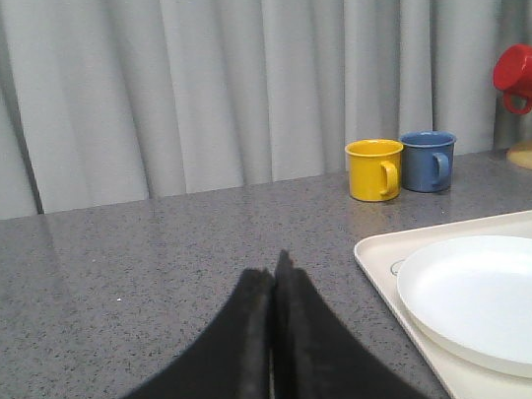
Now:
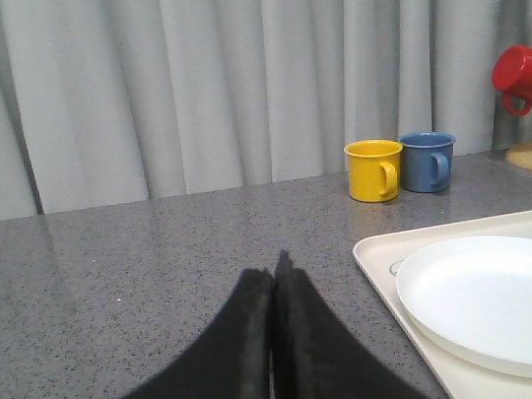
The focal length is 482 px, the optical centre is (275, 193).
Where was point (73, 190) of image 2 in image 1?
[73, 190]
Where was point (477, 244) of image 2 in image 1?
[478, 244]
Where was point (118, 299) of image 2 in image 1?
[118, 299]
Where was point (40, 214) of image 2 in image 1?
[40, 213]
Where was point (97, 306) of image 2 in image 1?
[97, 306]
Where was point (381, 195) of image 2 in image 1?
[382, 195]
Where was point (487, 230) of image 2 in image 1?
[488, 229]
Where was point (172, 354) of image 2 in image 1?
[173, 354]
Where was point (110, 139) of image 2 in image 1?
[110, 138]
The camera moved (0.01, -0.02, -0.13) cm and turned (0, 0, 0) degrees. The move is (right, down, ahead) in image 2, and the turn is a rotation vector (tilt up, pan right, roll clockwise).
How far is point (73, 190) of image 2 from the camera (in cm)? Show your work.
Match in image 1: (73, 190)
Lens distortion: small
Corrected for the turn = (73, 190) rotated by (0, 0, 0) degrees = (73, 190)
Parallax in x = 73 - 73 = 0 px, too small to triangulate
Estimated depth: about 72.1 cm
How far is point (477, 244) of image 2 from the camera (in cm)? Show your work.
Match in image 1: (478, 244)
Lens distortion: small
Corrected for the turn = (478, 244) rotated by (0, 0, 0) degrees = (478, 244)
Parallax in x = 478 - 477 = 1 px, too small to triangulate
Estimated depth: about 49.0 cm
